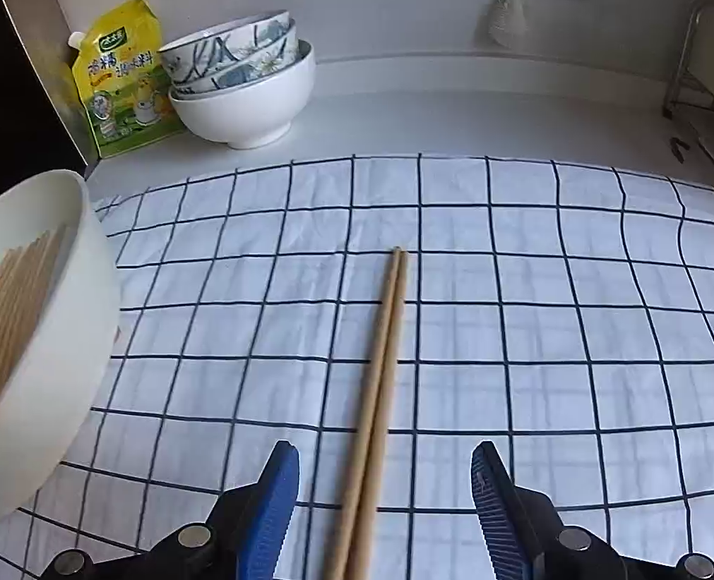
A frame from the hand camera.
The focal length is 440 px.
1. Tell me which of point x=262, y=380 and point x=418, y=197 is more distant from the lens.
point x=418, y=197
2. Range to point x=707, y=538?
approx. 0.133 m
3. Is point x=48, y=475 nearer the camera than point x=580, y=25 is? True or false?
true
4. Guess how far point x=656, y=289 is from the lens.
approx. 0.228 m
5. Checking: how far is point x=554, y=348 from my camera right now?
approx. 0.215 m
